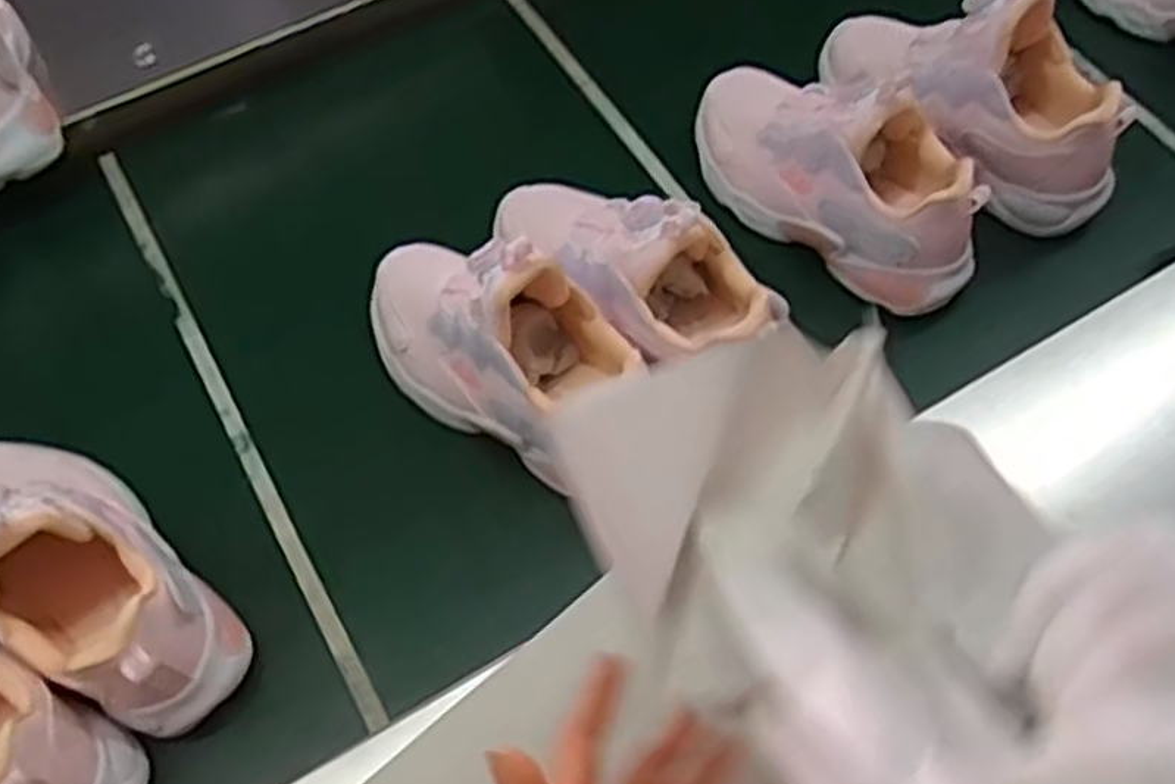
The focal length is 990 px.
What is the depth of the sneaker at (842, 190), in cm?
62.5
